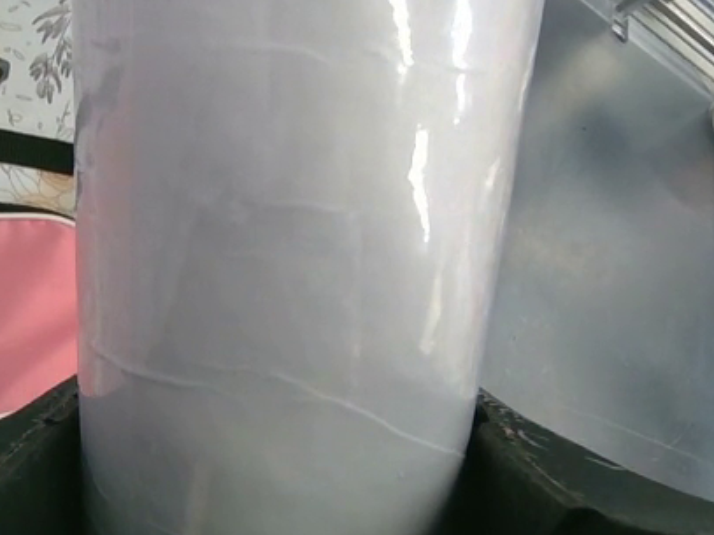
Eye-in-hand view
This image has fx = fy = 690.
Q1. Along the optical axis, what's the offset from pixel (286, 414) to pixel (65, 220)? No need to be exact. Write numbers in words.
A1. Two hundred sixty-seven millimetres.

Q2. Is the distance from the camera to pixel (202, 2) greater than the distance to pixel (679, 49)? (yes/no)
A2. No.

Q3. What's the distance between pixel (679, 49) and pixel (202, 2)? No need to be exact. Write numbers in words.
A3. Eight hundred ninety-four millimetres.

Q4. What distance separates pixel (465, 100) from the camera? No need to be exact. Write numbers in words.
A4. Eighty-two millimetres.

Q5. Range to pixel (704, 13)? No need to be exact. Write numbers in words.
A5. Nine hundred fourteen millimetres.

Q6. Guess how far pixel (599, 55) is from the lens. No need to be exact. Write numbers in words.
A6. Seven hundred forty-three millimetres.

